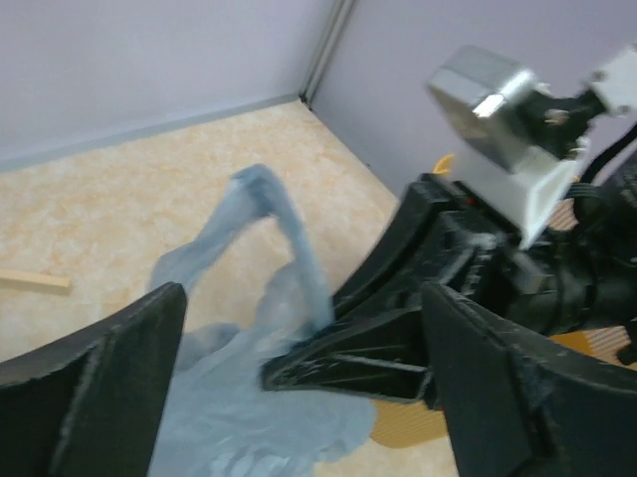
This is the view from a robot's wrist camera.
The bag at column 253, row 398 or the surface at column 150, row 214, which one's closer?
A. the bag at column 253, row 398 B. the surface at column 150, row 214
A.
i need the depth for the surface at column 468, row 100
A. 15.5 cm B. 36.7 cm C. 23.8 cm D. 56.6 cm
A.
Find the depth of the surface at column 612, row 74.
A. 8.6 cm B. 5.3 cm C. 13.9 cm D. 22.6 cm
C.
